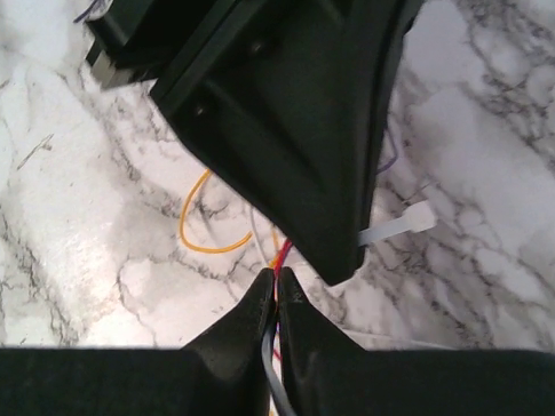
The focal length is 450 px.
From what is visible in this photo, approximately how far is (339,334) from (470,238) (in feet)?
0.497

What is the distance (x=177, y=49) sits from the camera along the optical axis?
0.129 m

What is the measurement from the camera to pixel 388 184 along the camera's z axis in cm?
23.2

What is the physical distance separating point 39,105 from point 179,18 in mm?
203

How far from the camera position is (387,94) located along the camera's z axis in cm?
13.3

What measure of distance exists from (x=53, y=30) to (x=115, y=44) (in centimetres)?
22.2

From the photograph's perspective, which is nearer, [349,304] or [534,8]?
[349,304]

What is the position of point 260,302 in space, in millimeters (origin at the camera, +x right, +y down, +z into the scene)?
(-4, 24, 111)

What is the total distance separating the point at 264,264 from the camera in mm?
229

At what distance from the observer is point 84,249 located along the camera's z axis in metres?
0.247

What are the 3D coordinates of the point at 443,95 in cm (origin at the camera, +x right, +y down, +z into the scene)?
(9.0, -6.1, 24.3)

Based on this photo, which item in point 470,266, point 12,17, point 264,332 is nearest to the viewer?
point 264,332

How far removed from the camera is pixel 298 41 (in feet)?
0.390

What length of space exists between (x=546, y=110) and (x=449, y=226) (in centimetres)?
8.2

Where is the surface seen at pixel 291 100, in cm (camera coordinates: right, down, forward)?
(0.4, -3.0, 12.8)

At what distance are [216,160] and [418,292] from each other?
0.125 m

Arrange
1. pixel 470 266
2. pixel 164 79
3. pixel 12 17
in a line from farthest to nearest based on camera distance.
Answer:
pixel 12 17 > pixel 470 266 > pixel 164 79

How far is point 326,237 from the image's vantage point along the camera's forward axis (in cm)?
14.4

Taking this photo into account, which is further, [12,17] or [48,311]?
[12,17]

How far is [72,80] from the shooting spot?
0.933 feet

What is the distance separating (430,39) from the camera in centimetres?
25.5

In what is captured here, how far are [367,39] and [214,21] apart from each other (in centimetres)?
3.9

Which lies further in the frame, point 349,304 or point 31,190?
point 31,190
